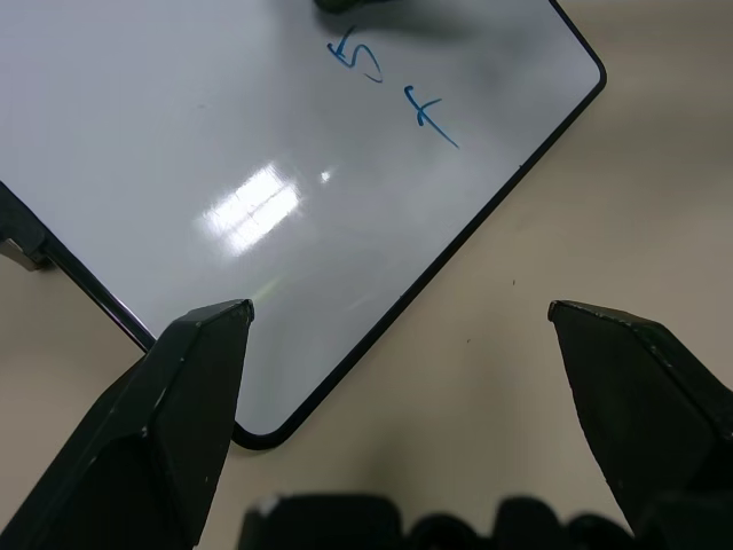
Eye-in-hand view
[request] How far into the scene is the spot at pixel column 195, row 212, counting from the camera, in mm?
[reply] About 158 mm.
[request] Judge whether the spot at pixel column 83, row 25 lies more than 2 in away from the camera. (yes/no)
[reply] Yes.
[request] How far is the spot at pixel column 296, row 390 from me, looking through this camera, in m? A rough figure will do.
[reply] About 0.16 m.
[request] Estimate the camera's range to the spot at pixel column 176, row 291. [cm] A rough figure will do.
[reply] About 15 cm.
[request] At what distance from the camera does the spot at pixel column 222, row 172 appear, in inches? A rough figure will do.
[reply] About 6 in.
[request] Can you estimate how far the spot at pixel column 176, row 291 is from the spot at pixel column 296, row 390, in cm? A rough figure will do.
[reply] About 5 cm.
